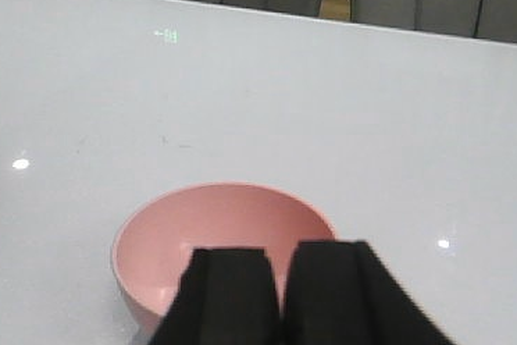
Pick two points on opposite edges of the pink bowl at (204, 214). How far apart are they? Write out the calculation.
True span ≈ 13.2 cm
Edge pixels: (114, 273), (326, 219)
Span in pixels = √((326 − 114)² + (273 − 219)²) = 219 px
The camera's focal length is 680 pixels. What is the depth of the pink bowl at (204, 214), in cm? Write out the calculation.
Distance from the camera = focal length × true span / span in pixels = 680 × 13.2 / 219 = 41.0 cm
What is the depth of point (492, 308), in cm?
44.9
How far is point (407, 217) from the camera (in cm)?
53.3
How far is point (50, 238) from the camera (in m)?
0.490
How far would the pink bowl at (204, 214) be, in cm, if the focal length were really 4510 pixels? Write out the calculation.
Distance from the camera = focal length × true span / span in pixels = 4510 × 13.2 / 219 = 271.8 cm
